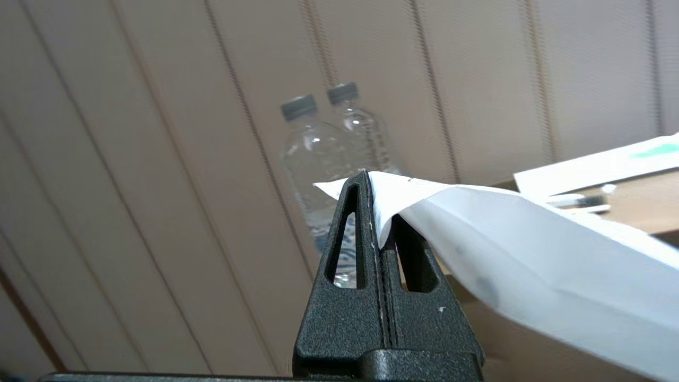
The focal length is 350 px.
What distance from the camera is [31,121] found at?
520 mm

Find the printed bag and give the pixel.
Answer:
(510, 249)

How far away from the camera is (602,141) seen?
0.423 m

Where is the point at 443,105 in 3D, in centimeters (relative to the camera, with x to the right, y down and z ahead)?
(12.8, -11.5, 44.0)

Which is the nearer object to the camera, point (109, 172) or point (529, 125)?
point (529, 125)

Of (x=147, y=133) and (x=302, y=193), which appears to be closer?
(x=302, y=193)

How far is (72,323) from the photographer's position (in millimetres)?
638

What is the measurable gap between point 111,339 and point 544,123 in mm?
803

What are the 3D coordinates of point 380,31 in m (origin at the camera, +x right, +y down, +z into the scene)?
(0.046, -0.203, 0.424)

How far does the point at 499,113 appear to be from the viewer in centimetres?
43.3

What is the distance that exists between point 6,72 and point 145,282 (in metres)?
0.375

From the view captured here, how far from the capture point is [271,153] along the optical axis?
489 millimetres

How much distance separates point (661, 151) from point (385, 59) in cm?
31.3

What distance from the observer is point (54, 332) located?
0.649 metres

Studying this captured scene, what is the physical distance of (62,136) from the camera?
0.521 metres

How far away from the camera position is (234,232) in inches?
20.94

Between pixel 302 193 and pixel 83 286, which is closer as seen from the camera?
pixel 302 193

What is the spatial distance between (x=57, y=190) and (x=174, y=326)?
0.298 meters
